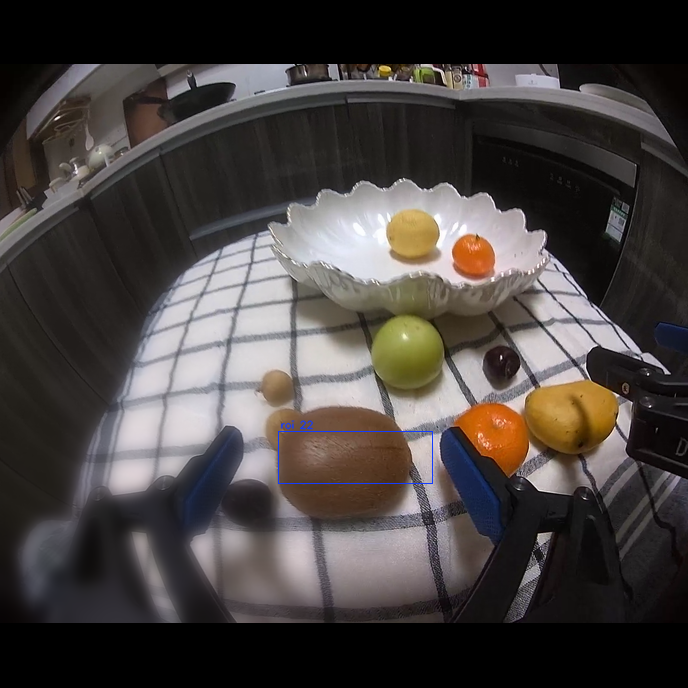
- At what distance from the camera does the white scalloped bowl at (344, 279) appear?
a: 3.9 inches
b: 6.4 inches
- b
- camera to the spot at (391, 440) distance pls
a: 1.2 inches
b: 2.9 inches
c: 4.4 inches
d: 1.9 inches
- c
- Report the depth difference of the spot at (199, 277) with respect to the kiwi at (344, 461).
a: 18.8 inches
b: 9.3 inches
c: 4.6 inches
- b
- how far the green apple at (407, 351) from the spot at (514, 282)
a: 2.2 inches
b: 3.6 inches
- b
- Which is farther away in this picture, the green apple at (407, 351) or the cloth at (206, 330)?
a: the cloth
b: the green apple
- a
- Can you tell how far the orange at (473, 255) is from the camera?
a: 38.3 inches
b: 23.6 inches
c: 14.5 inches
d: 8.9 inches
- d
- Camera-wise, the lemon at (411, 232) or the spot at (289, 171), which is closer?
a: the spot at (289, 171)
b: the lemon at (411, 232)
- b
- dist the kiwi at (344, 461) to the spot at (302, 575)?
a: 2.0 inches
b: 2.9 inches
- b
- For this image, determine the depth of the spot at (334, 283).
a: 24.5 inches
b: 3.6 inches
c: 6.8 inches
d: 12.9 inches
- c
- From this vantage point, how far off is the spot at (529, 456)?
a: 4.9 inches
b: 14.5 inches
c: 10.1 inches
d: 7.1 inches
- a
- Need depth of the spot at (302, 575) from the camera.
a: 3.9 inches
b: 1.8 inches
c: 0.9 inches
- a
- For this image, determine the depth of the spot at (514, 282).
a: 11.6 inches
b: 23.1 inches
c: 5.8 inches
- c
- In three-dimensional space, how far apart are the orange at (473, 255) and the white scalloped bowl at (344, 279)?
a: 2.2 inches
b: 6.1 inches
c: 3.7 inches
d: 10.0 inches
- b
